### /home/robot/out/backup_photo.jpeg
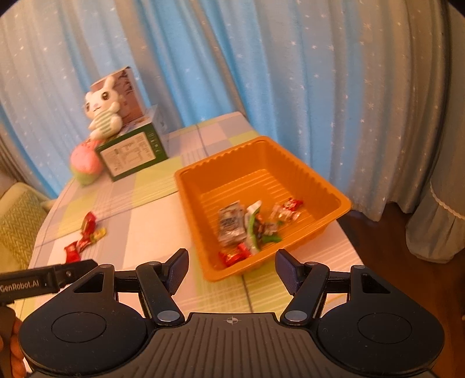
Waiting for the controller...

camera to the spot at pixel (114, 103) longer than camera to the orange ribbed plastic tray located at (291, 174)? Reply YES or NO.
YES.

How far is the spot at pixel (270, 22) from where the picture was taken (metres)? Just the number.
0.583

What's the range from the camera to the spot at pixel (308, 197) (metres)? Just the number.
0.350

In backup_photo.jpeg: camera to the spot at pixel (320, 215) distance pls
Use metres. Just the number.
0.327

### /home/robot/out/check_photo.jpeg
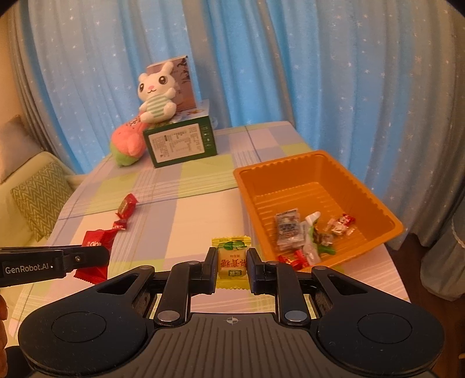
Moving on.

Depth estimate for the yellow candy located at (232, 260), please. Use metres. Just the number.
0.135

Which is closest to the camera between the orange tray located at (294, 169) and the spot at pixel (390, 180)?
orange tray located at (294, 169)

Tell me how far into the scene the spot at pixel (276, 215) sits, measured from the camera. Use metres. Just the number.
0.395

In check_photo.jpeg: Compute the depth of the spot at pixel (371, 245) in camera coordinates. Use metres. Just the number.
0.245

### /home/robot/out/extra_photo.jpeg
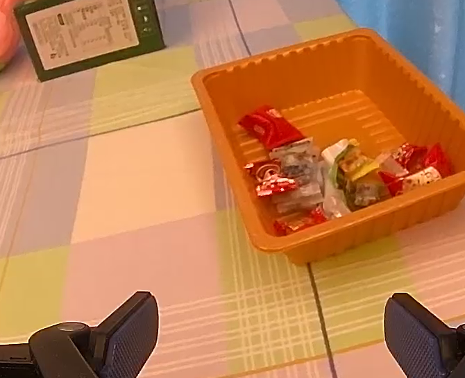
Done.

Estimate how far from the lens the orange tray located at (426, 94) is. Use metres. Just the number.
0.464

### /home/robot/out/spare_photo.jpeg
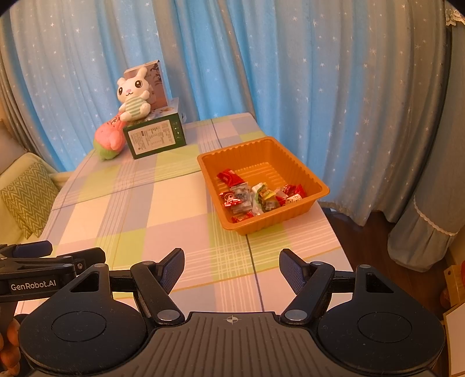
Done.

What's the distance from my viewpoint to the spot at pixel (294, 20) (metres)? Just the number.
0.624

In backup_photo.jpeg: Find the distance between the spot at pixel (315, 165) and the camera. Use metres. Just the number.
1.026

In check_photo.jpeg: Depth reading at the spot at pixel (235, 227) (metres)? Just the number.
0.413

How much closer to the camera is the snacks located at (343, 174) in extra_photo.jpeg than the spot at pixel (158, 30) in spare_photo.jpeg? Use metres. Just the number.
0.201

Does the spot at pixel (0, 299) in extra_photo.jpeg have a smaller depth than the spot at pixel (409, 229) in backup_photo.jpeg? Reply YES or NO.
YES.

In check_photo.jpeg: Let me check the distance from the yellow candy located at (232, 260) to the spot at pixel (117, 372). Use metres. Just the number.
0.106

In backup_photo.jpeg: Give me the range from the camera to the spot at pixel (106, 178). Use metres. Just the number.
0.657

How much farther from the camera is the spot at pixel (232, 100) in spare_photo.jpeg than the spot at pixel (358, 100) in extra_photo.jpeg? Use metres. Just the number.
0.373

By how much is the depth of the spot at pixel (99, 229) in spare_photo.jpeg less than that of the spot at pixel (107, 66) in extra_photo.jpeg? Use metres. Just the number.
0.258

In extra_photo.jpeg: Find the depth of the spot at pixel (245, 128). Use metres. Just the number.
0.570

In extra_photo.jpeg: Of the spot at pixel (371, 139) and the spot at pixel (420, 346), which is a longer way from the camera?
spot at pixel (371, 139)

